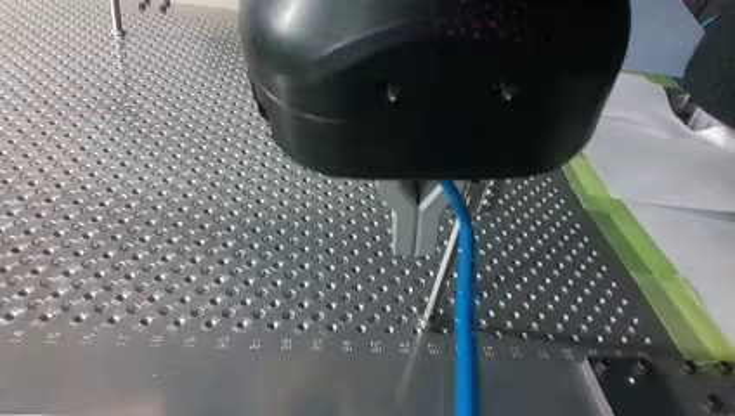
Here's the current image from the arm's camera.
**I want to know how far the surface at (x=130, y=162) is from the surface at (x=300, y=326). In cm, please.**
approx. 24.0cm

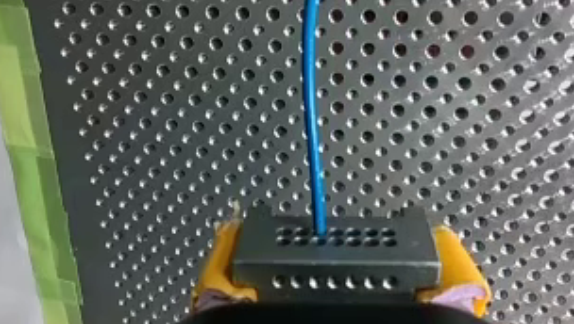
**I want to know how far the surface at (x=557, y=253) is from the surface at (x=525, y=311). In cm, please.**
approx. 5.6cm

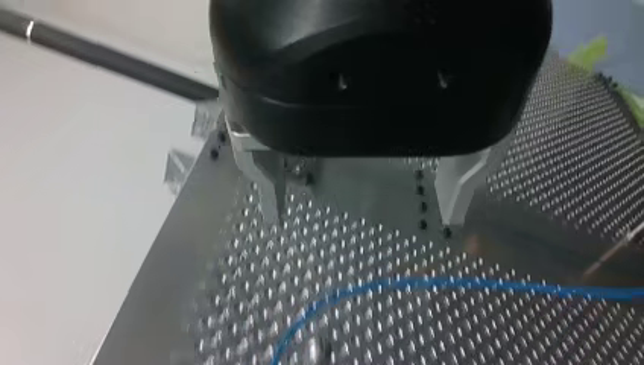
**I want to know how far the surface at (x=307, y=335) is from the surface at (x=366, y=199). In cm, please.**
approx. 19.1cm

